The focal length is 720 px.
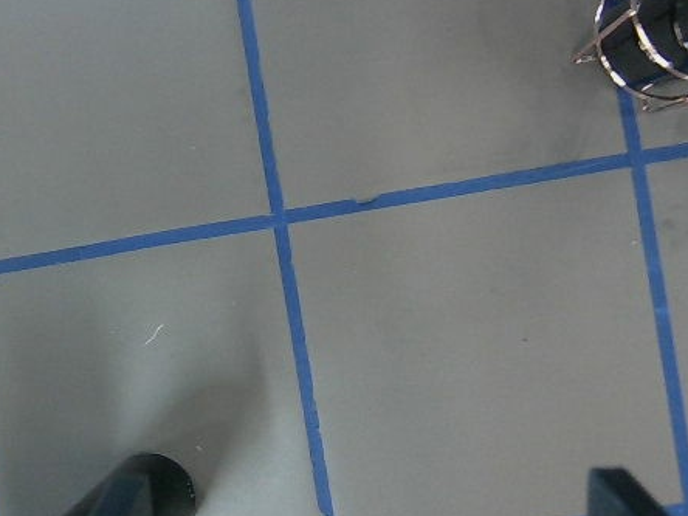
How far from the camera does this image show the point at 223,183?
498mm

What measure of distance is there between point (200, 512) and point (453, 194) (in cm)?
28.5

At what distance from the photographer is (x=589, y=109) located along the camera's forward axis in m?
0.487

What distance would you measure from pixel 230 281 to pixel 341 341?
0.089 m

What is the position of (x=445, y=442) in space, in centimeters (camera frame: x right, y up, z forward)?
(7.0, -12.7, 50.4)

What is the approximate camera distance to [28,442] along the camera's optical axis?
51.3 cm

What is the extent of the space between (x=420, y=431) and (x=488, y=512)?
72 millimetres

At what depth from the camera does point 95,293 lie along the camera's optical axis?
1.657ft

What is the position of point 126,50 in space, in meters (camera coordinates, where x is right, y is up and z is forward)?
(-0.154, 0.147, 0.494)

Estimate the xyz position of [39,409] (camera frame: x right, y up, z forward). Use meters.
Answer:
(-0.218, -0.109, 0.511)

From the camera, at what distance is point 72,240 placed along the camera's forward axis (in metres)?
0.503

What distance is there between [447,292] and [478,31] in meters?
0.180

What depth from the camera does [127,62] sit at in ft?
1.622

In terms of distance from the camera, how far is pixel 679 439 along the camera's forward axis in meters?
0.499

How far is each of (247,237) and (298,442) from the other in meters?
0.147

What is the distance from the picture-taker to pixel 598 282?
49.4 cm

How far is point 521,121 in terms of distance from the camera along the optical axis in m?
0.489

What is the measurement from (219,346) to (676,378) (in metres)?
0.312
